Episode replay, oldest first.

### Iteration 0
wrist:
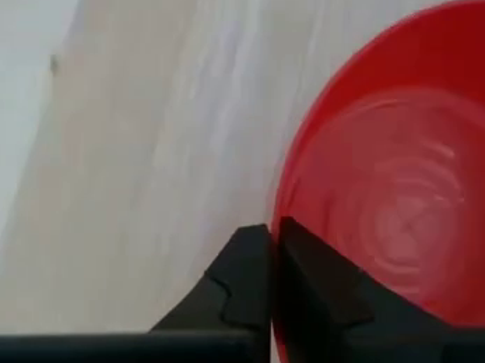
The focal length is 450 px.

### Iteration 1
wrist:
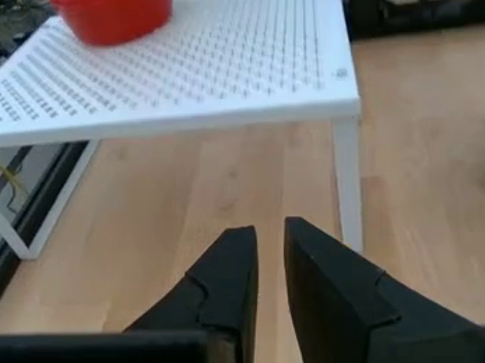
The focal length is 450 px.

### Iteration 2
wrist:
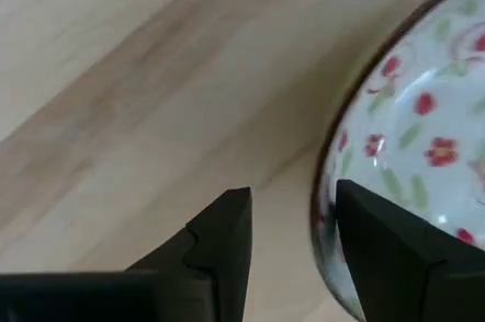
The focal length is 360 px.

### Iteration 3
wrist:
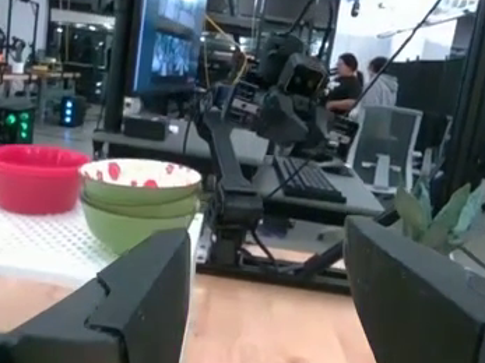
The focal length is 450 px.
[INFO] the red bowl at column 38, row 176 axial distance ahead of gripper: 36.3 centimetres
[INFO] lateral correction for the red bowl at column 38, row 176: left
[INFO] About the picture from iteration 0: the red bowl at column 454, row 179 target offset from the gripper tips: 5.9 centimetres right, 0.3 centimetres up and 2.7 centimetres forward
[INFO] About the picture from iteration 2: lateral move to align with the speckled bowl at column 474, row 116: 7.0 centimetres right
